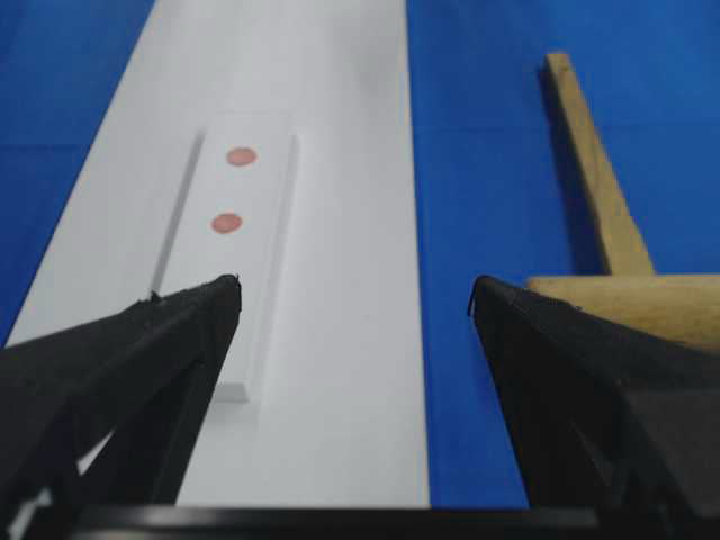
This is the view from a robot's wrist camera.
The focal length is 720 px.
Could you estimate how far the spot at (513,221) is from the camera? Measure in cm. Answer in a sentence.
Relative to the camera, the spot at (513,221) sits at a depth of 43.3 cm.
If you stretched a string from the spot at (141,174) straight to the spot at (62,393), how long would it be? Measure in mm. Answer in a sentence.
The straight-line distance between the spot at (141,174) and the spot at (62,393) is 396 mm.
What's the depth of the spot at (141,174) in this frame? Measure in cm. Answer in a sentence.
The range from the camera to the spot at (141,174) is 46.9 cm.
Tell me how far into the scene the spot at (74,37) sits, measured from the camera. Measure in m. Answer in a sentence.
From where the picture was taken, the spot at (74,37) is about 0.605 m away.
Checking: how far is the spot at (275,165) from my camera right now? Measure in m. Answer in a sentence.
The camera is separated from the spot at (275,165) by 0.438 m.
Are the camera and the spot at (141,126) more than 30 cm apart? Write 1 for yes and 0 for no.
1
